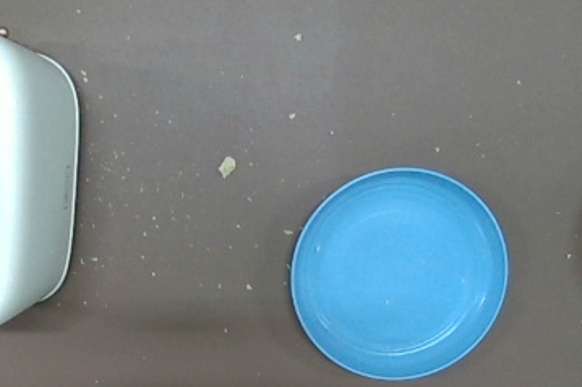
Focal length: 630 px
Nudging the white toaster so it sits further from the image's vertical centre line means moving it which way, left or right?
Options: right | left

left

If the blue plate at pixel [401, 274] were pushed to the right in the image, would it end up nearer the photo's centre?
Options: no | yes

no

